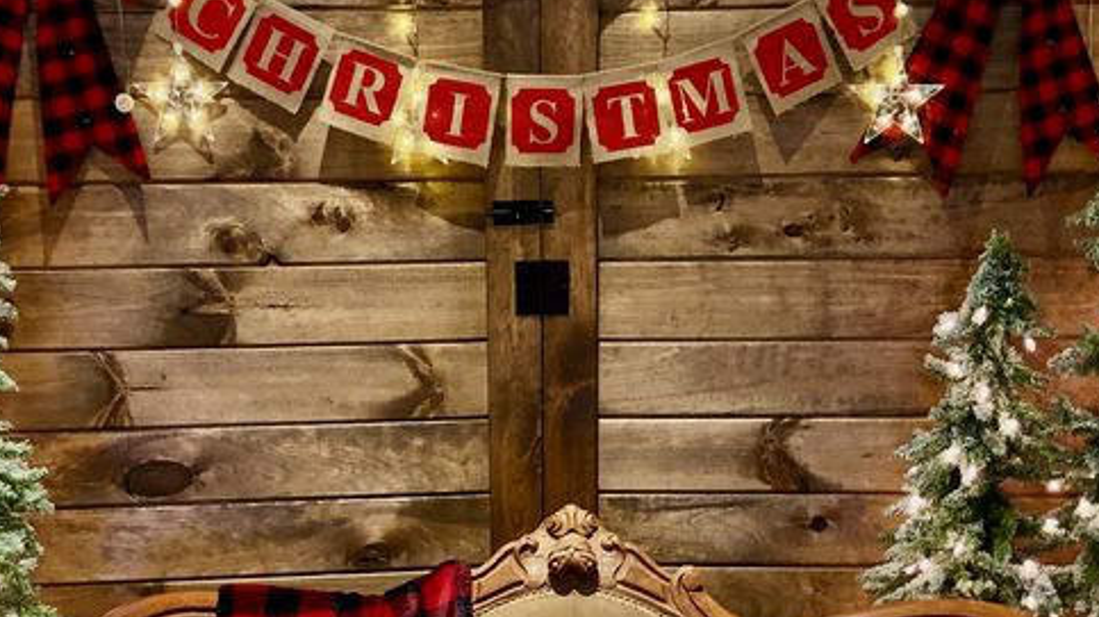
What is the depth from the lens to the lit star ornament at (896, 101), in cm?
299.8
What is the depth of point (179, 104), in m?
3.039
